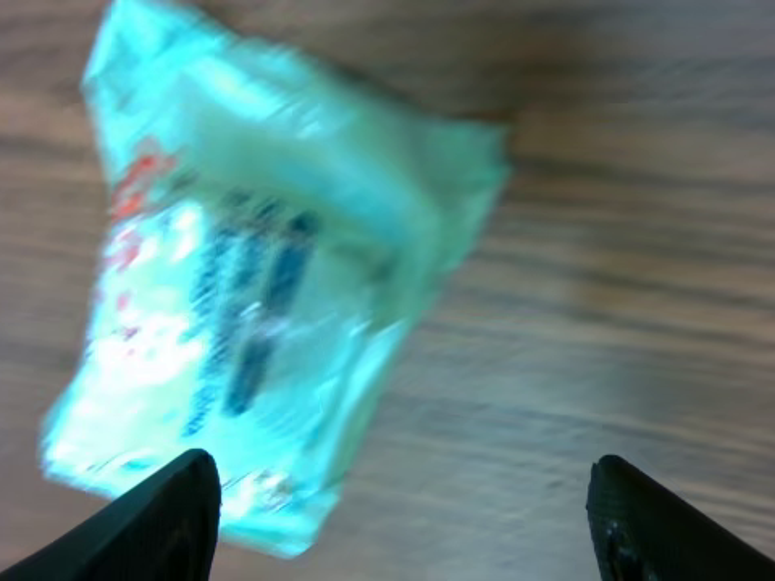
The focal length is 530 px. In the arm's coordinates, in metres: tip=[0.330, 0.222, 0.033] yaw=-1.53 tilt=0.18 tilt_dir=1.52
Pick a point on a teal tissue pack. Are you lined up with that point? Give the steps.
Teal tissue pack: pixel (304, 194)
Where the gripper would land: (444, 366)
Offset right in the image ≈ -0.025 m
Offset up in the image ≈ 0.046 m
Image right, in the arm's axes = (cos(yaw), sin(yaw)) = (cos(-1.53), sin(-1.53)) = (0.041, -0.999)
Image up, in the arm's axes = (-sin(yaw), cos(yaw)) = (0.999, 0.041)
Move = offset right * image right + offset up * image up = -0.025 * (0.041, -0.999) + 0.046 * (0.999, 0.041) = (0.045, 0.027) m
Goal = tip + move = (0.330, 0.222) + (0.045, 0.027) = (0.375, 0.249) m
Length of the move = sqrt(0.045^2 + 0.027^2) = 0.052 m
Lined up (within 0.02 m)? 0.052 >= 0.02, so no
